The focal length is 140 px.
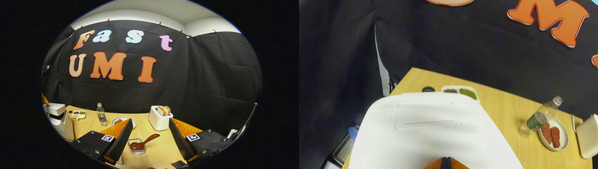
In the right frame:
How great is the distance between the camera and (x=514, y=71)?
0.624 meters

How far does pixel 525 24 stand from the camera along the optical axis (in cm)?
46.1

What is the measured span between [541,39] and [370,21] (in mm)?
903

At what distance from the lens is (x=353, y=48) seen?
2.024ft

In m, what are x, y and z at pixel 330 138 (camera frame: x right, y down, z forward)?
(-0.730, 0.336, 0.545)

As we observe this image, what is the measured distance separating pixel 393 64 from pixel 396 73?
93 mm

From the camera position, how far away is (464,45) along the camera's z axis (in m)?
0.647

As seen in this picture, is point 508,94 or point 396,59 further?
point 396,59

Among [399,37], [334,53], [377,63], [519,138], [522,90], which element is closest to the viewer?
[519,138]

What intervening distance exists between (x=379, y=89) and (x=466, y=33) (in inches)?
32.77

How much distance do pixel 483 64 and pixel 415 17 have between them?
454mm

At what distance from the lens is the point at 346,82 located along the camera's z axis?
2.104ft

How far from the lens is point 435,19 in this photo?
2.010 feet

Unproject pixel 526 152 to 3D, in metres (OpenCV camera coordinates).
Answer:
(0.280, 0.259, 0.372)

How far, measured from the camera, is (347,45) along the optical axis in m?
0.568

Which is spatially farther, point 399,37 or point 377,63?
point 377,63

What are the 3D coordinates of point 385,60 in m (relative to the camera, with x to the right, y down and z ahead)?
(-0.453, -0.212, 0.919)

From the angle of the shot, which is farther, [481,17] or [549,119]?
[481,17]

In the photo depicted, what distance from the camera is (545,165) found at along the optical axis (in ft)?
1.060

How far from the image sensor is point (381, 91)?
42.41 inches

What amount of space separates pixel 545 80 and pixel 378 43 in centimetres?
102.7

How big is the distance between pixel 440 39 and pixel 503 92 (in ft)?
1.437

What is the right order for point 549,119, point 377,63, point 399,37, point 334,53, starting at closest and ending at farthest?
point 549,119, point 334,53, point 399,37, point 377,63
